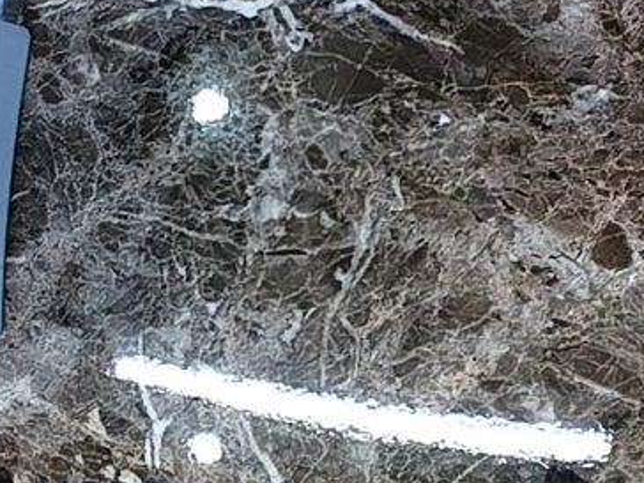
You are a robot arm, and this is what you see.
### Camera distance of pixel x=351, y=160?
roughly 232 mm

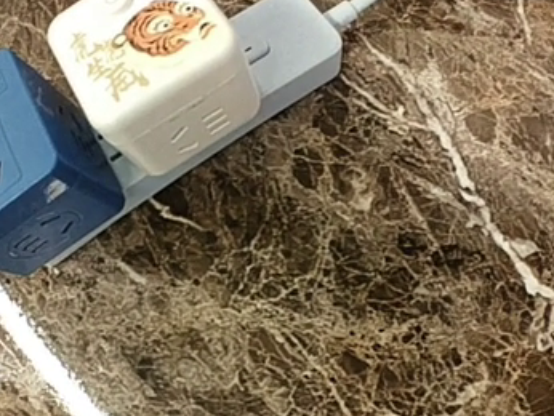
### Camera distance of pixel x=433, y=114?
roughly 246 mm

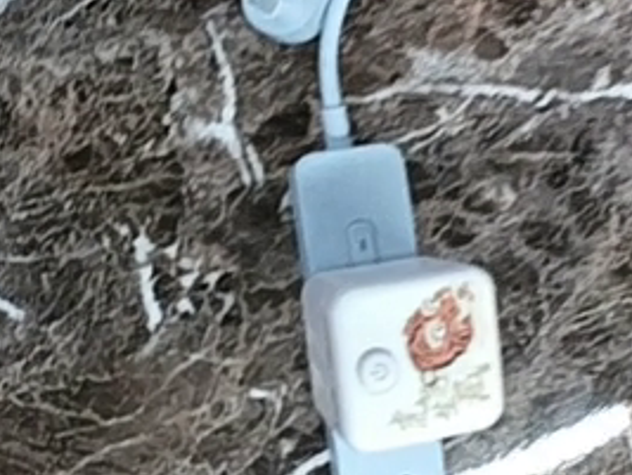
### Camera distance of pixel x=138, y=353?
roughly 328 mm

